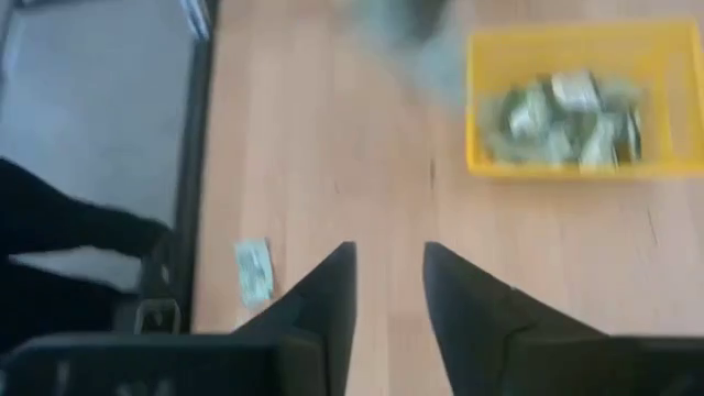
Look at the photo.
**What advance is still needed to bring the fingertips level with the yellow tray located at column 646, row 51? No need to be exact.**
The forward distance from the fingertips along the approach axis to the yellow tray located at column 646, row 51 is 195 mm.

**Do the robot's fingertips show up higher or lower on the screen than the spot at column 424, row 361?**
In the photo, the robot's fingertips appear higher than the spot at column 424, row 361.

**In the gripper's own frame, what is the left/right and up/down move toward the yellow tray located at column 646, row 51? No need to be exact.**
To center the yellow tray located at column 646, row 51 on the tool axis, the gripper moves 215 mm right and 66 mm up.

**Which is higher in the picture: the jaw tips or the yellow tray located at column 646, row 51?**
The yellow tray located at column 646, row 51 is higher in the picture.

